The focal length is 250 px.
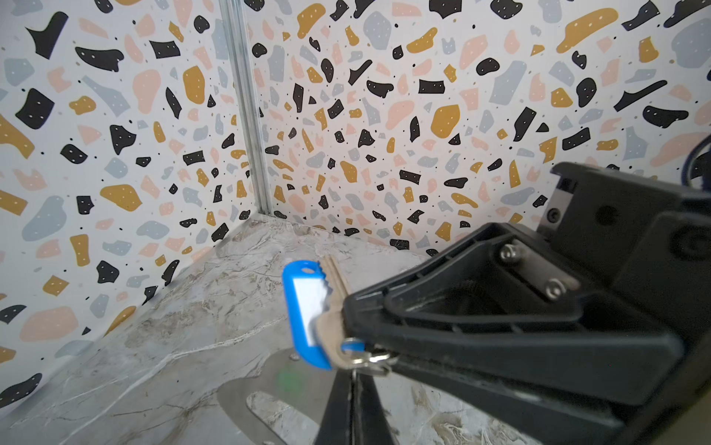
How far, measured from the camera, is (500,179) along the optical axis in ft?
1.829

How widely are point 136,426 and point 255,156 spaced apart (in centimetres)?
58.8

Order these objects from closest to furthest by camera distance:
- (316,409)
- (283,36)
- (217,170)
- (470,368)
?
1. (470,368)
2. (316,409)
3. (283,36)
4. (217,170)

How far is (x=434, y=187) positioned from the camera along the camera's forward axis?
24.10 inches

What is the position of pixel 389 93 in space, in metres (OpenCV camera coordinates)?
(0.086, -0.288, 0.544)

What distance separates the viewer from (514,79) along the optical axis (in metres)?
0.468

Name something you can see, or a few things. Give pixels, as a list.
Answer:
- blue key (306, 312)

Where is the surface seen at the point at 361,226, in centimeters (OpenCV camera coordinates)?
(3.4, -2.2, 74.0)

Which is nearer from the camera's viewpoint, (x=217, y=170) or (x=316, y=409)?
(x=316, y=409)

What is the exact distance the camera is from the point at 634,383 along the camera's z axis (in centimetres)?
6.3

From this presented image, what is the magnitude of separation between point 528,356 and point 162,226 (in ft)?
2.059

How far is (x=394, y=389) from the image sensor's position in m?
0.391

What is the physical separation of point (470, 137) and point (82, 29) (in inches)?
26.21

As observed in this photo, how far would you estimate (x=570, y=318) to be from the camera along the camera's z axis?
0.065 metres

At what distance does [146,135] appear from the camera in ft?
1.484

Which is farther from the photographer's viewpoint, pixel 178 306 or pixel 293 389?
pixel 178 306

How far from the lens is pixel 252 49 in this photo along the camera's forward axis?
587mm

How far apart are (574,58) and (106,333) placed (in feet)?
3.109
